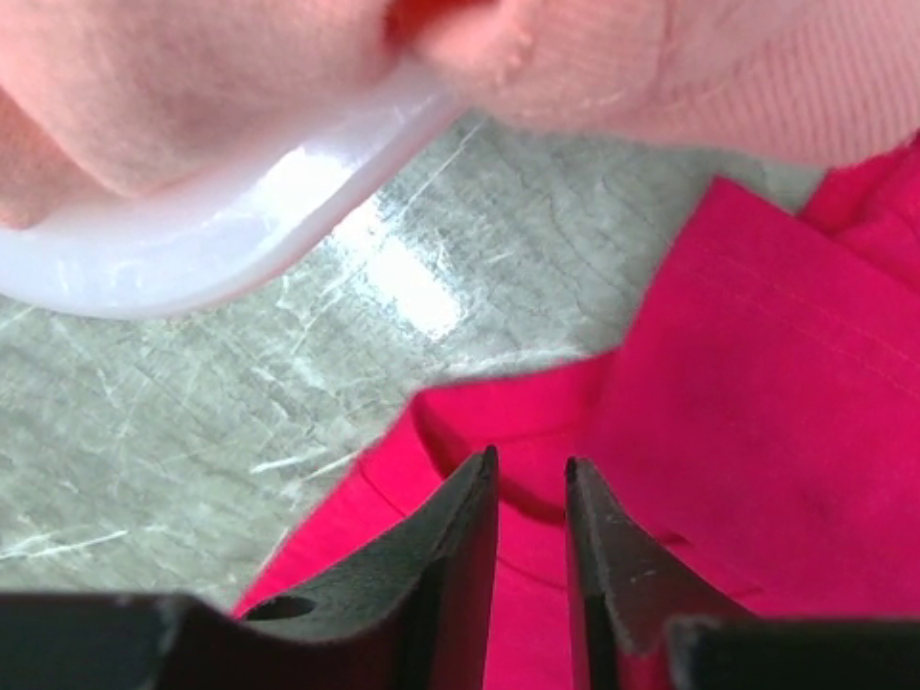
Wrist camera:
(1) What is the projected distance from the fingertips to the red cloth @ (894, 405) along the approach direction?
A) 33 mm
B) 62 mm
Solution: A
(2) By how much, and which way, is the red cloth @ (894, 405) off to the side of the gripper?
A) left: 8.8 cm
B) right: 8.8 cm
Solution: B
